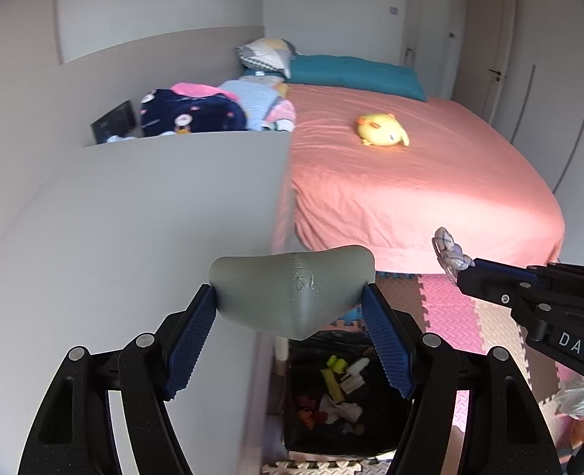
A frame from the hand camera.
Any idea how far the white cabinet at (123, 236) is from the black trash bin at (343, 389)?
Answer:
31.4 inches
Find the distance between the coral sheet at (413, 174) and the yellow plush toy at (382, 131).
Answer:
8.9 inches
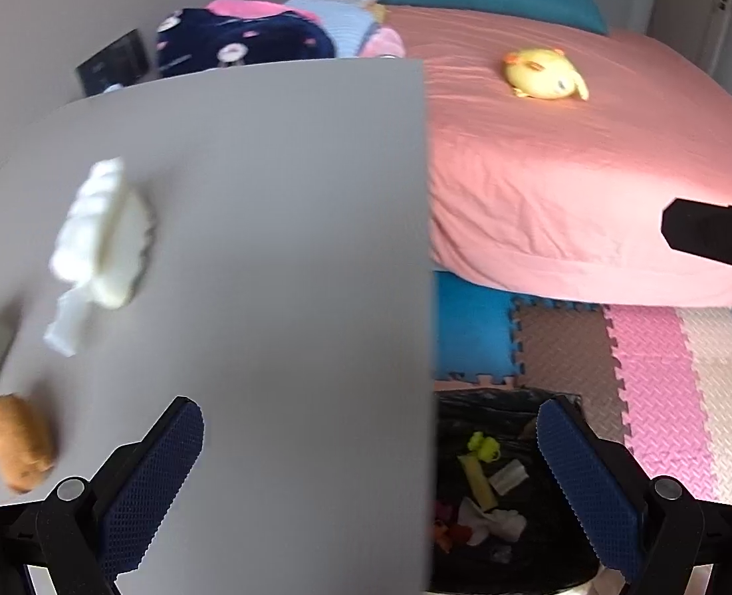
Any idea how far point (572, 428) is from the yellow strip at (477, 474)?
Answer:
31.3 inches
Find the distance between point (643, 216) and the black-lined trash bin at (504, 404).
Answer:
21.6 inches
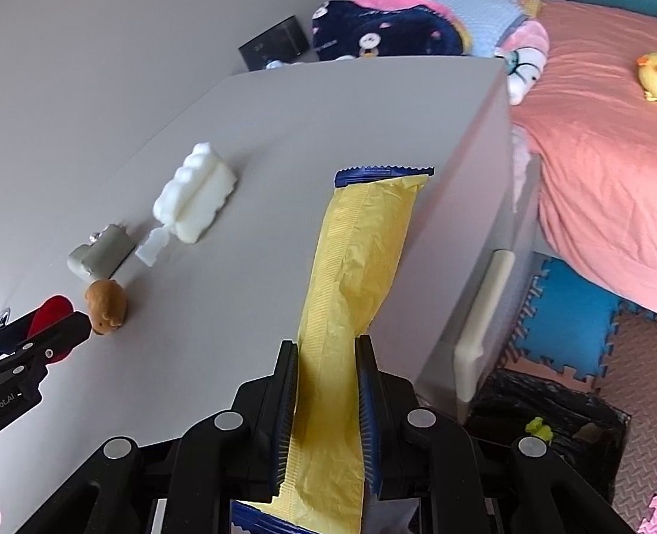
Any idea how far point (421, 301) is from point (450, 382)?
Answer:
15.5 inches
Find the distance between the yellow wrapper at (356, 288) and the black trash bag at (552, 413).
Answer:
27.9 inches
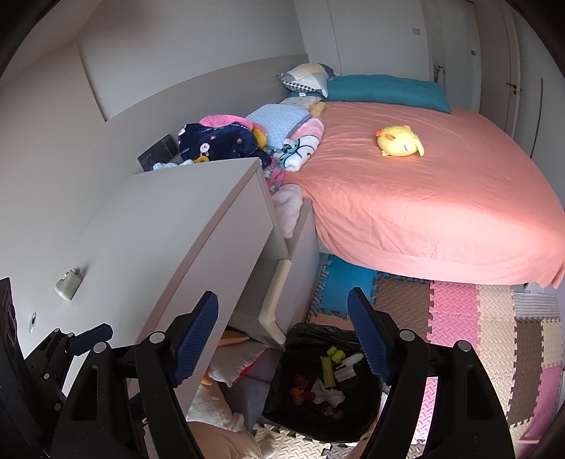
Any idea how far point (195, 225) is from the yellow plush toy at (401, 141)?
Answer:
33.5 inches
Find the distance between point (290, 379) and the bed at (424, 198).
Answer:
31.9 inches
